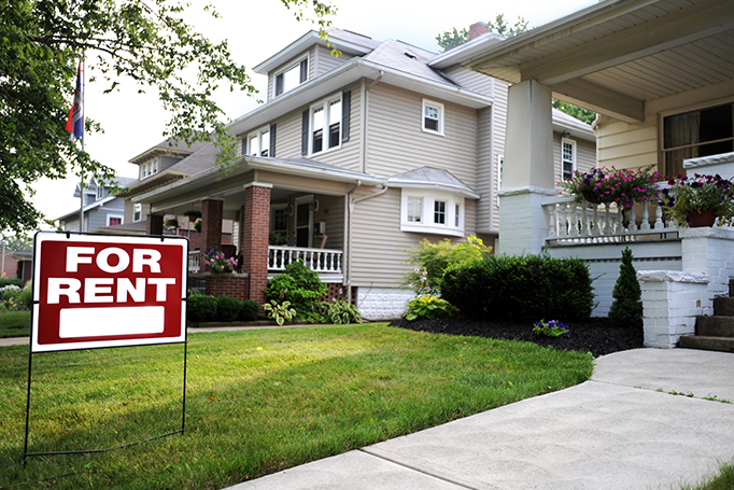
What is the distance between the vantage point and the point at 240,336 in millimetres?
8586

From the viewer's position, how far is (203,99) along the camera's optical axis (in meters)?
9.04

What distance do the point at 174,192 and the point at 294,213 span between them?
12.6 ft

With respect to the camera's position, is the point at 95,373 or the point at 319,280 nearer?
the point at 95,373

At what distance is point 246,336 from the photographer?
336 inches

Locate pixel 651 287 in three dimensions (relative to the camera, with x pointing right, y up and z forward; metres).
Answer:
(3.16, -0.47, 6.11)

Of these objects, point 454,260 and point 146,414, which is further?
point 454,260

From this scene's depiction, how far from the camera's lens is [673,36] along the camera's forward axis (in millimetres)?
7531

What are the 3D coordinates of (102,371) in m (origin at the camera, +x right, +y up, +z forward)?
(-2.77, -1.32, 5.77)

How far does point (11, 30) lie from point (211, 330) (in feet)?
20.8

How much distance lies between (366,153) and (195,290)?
6.35 m

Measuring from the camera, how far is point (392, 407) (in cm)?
389

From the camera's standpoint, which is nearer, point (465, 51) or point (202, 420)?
point (202, 420)

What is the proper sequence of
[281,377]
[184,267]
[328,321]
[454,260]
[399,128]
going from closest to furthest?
1. [184,267]
2. [281,377]
3. [454,260]
4. [328,321]
5. [399,128]

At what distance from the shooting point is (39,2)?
8.00 m

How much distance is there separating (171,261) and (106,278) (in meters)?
0.41

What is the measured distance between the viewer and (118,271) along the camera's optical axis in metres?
3.35

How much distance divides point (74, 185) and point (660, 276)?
44432mm

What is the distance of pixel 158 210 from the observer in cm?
1964

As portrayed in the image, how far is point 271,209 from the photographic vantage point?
19.4m

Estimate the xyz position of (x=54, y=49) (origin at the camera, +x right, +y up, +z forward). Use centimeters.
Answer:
(-482, 302, 848)

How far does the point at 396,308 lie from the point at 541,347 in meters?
10.8

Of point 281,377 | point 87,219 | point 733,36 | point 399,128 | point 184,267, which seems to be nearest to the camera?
point 184,267
